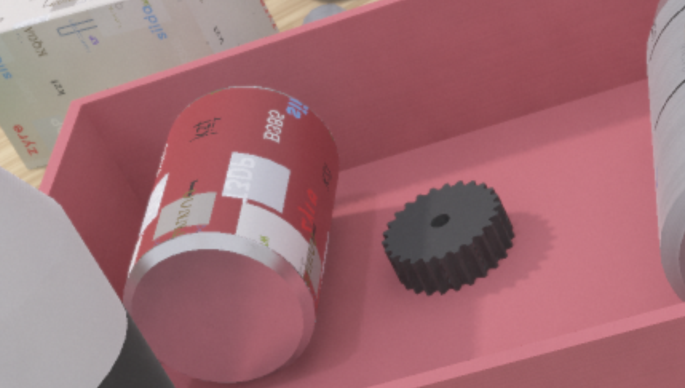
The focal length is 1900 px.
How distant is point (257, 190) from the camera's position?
0.732 m

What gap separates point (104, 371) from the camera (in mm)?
523

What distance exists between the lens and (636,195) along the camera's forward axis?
746 mm

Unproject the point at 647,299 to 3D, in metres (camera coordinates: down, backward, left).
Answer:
(0.039, -0.691, -0.112)

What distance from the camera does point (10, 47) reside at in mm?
939

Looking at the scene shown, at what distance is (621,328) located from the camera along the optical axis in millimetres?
568

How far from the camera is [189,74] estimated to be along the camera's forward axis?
0.830m

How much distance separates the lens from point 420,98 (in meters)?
0.826

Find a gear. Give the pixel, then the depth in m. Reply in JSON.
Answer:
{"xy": [449, 238], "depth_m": 0.744}

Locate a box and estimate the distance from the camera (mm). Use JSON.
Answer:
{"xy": [106, 23], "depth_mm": 917}

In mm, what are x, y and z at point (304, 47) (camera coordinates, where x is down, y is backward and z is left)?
(-63, -817, 16)

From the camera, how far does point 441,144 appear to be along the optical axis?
0.836m

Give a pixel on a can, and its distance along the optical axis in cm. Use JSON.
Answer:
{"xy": [235, 237], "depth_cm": 70.6}
